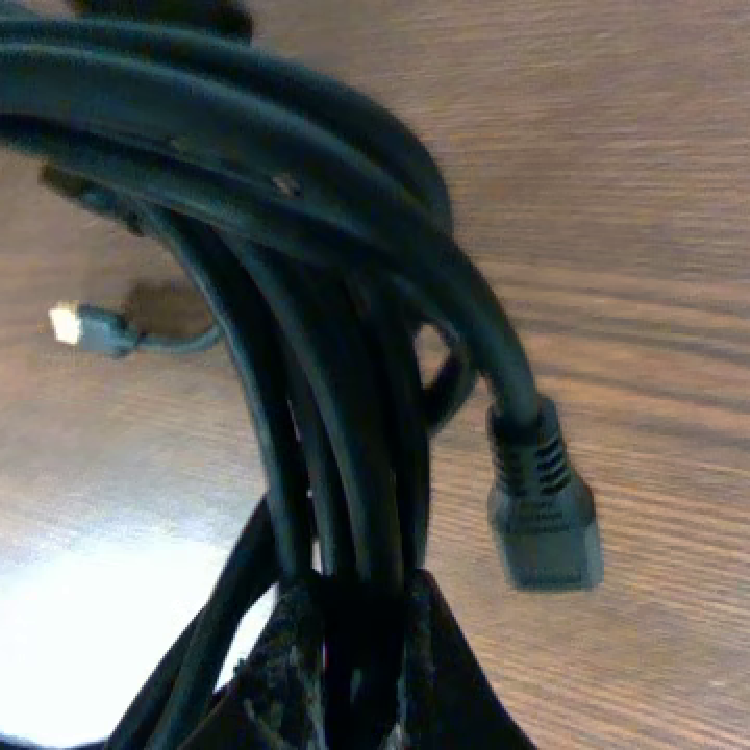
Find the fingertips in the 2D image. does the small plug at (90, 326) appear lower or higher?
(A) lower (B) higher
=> (B)
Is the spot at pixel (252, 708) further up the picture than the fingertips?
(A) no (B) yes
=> (A)
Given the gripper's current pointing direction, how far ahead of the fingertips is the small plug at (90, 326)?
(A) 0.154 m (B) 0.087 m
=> (A)
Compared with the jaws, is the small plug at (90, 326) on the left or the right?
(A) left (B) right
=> (A)
